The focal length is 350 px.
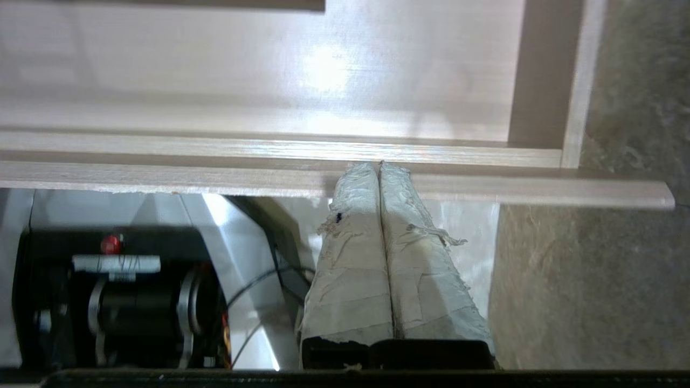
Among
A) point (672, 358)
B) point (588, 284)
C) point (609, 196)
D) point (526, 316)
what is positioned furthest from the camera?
point (526, 316)

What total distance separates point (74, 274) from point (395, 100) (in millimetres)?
517

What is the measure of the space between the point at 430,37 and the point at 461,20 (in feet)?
0.138

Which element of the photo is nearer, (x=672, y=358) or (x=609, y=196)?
(x=609, y=196)

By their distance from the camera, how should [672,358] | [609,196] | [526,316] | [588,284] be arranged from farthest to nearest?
[526,316] > [588,284] > [672,358] > [609,196]

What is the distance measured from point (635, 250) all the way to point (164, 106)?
1.932ft

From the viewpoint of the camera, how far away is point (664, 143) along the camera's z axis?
0.353 meters

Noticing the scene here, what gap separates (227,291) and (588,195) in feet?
1.448

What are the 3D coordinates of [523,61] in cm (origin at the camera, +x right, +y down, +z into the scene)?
(21.0, -15.9, 40.6)

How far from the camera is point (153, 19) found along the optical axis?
16.11 inches

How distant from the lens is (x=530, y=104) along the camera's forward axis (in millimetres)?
389

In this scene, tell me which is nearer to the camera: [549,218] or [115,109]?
[115,109]

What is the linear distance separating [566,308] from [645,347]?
0.136 m

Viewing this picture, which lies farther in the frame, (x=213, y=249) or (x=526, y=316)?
(x=526, y=316)

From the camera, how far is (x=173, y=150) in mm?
350

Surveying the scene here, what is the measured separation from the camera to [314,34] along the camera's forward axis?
0.413 m

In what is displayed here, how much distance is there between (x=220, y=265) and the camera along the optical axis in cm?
48.0

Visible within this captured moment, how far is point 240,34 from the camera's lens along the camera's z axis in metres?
0.413

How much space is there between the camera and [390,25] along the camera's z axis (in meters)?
0.411

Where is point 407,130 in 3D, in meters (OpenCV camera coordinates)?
(0.078, -0.081, 0.435)

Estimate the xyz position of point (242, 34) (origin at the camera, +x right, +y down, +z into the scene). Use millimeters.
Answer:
(-124, -193, 413)

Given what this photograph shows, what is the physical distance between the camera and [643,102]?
37.8 centimetres

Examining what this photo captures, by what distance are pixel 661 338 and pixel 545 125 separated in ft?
0.839
